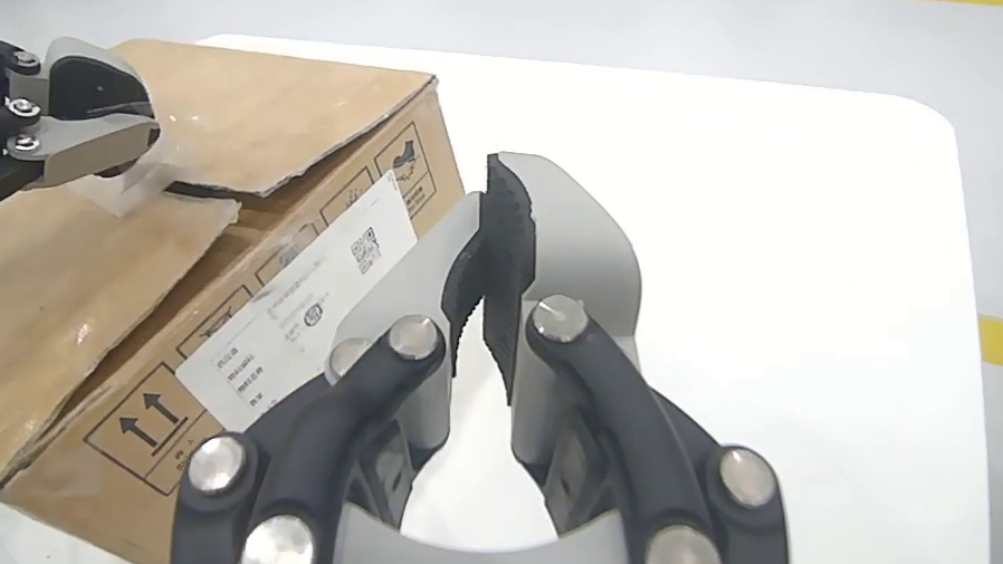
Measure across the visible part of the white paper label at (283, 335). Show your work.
True size ~ 12.7 cm
Endpoints: (206, 409), (409, 218)
Apparent size = sqrt((409 - 206)**2 + (409 - 218)**2) = 279 px
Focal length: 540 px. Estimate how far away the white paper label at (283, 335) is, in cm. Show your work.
Distance = focal length * true size / apparent size = 540 * 12.7 / 279 = 24.6 cm
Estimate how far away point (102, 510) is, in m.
0.183
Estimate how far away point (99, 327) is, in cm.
18.5
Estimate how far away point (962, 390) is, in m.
0.270
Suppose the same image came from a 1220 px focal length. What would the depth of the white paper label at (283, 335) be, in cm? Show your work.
Distance = focal length * true size / apparent size = 1220 * 12.7 / 279 = 55.5 cm
